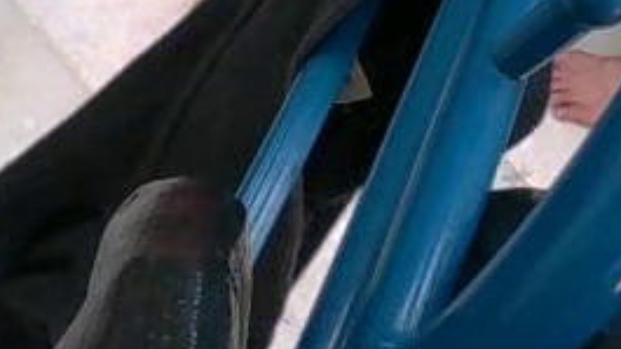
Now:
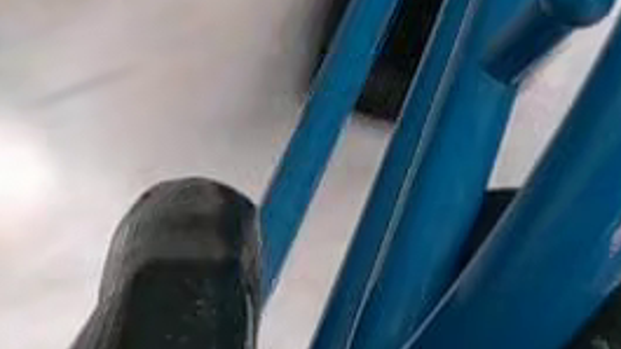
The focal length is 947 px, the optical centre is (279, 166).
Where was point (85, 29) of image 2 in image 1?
out of view
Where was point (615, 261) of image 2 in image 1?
on the gripper
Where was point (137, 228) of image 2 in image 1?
on the gripper
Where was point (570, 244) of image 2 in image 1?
on the gripper
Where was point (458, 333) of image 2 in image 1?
on the gripper
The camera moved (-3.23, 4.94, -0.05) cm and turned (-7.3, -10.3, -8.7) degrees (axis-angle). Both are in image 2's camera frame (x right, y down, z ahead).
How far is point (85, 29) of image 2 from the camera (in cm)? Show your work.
Match in image 1: out of view, so can't triangulate
Depth by eye ≈ 80.7 cm
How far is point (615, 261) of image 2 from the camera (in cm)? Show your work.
Match in image 1: it moves with the camera, so can't triangulate
Depth by eye ≈ 6.5 cm
